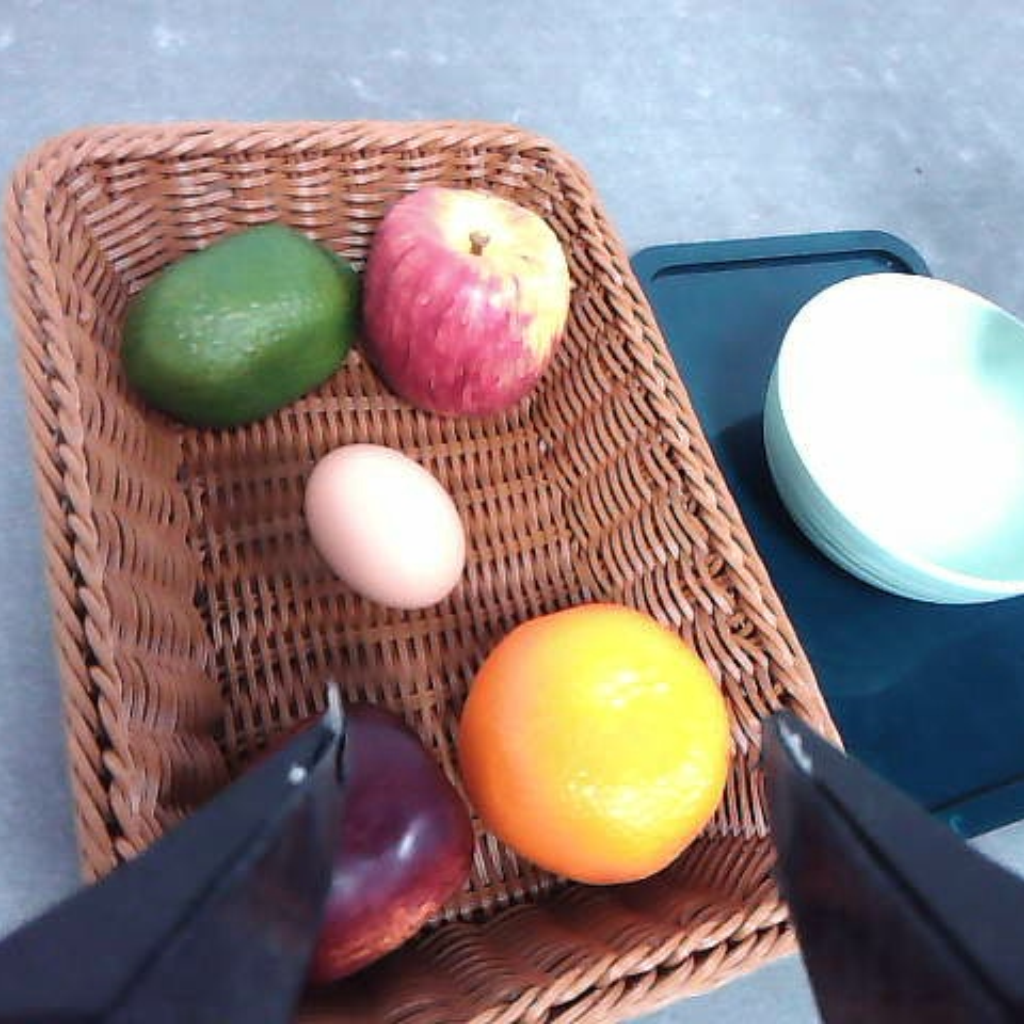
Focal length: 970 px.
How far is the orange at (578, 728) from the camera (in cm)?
26.6
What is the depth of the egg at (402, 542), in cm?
30.7
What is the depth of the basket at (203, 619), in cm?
27.8
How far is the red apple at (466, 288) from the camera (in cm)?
33.3
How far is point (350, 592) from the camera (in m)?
0.321
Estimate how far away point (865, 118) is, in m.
0.545
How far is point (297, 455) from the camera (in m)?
0.342
